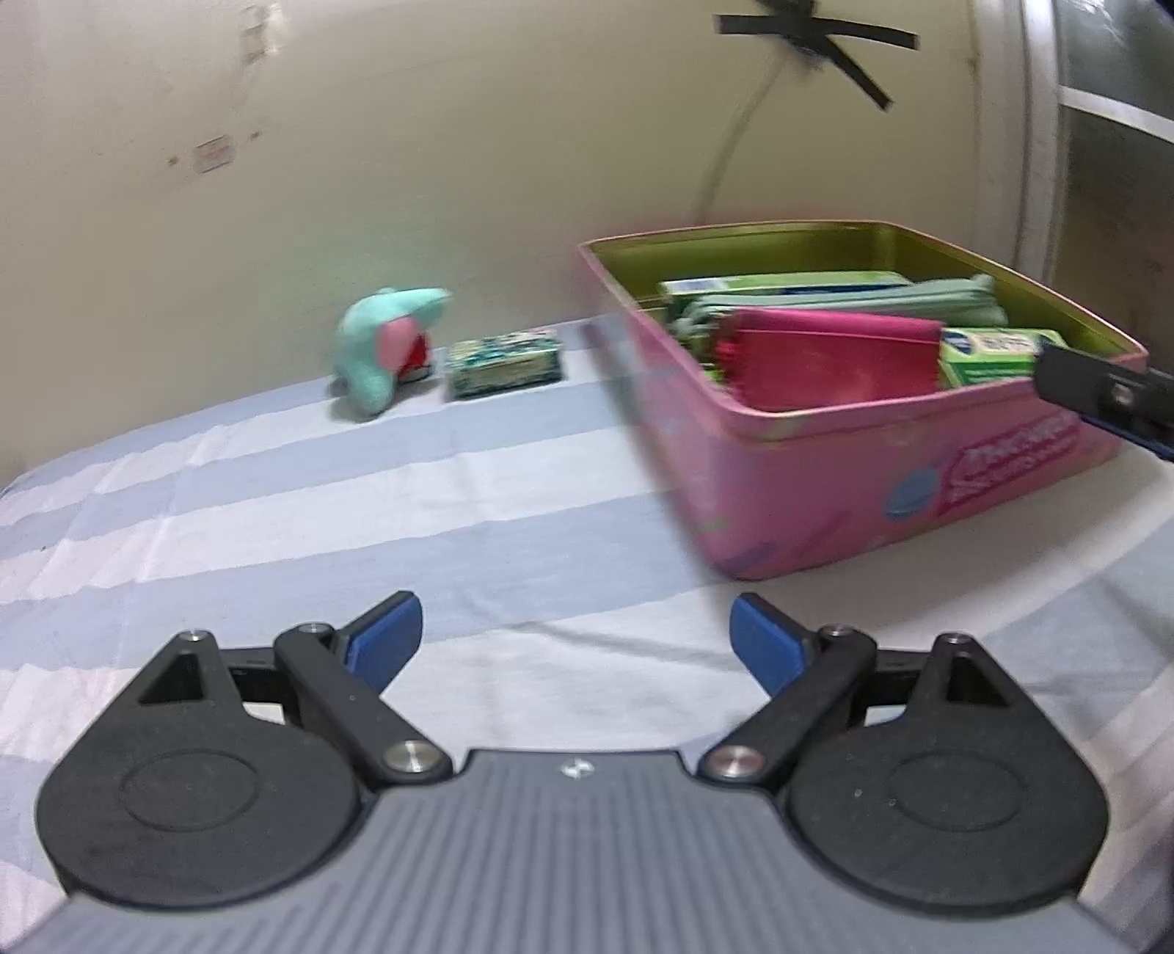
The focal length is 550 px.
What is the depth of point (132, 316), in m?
0.360
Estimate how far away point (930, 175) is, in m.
0.426
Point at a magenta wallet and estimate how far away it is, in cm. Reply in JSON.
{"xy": [829, 359], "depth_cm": 21.0}
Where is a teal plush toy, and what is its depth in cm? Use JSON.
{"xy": [381, 345], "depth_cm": 33.7}
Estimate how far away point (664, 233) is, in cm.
41.0
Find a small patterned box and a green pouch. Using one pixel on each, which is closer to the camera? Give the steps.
Small patterned box: at (505, 361), depth ≈ 34.5 cm
Green pouch: at (844, 301), depth ≈ 27.2 cm
Compare the depths: 27.2 < 34.5
Answer: green pouch
